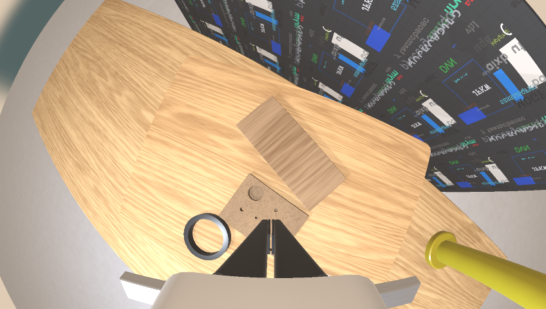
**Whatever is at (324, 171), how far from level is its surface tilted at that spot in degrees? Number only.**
0

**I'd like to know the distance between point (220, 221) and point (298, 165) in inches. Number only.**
7.2

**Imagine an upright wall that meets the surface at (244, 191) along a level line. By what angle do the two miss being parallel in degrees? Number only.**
90

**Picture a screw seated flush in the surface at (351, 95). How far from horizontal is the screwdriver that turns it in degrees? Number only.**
0

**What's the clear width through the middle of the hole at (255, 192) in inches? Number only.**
1.2

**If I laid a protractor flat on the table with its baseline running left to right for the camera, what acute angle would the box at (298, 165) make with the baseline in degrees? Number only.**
50

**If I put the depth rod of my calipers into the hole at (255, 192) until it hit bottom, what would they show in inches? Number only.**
0.5

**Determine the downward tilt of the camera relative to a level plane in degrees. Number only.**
81

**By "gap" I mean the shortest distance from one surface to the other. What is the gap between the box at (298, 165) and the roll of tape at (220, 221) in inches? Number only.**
5.6

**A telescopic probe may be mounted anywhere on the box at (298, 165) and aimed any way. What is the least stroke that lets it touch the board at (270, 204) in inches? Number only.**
0.3

